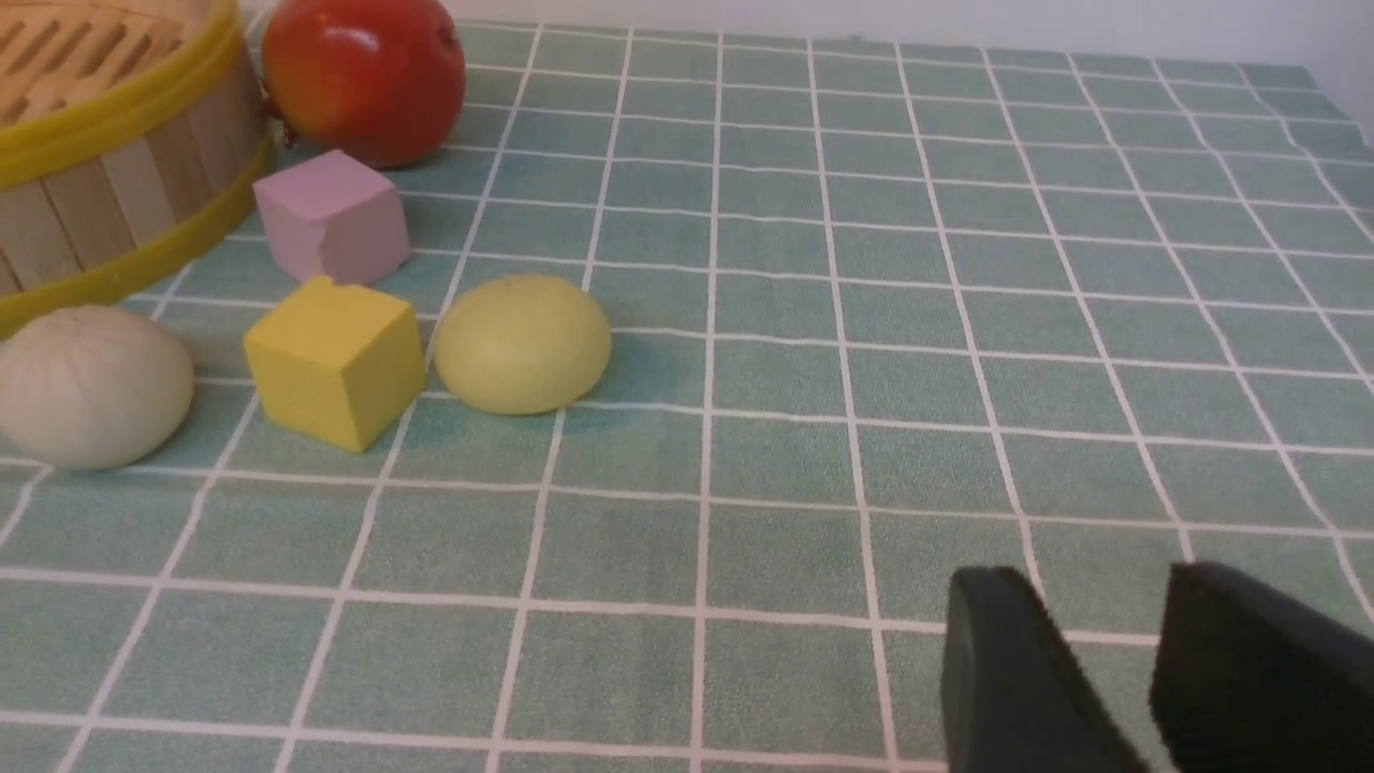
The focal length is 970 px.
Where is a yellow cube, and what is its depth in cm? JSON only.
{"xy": [331, 347], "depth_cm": 28.5}
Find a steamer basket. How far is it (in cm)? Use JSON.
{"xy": [135, 141], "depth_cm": 33.1}
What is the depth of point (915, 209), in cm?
43.4
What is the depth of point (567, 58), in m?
0.526
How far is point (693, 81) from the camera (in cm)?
51.7
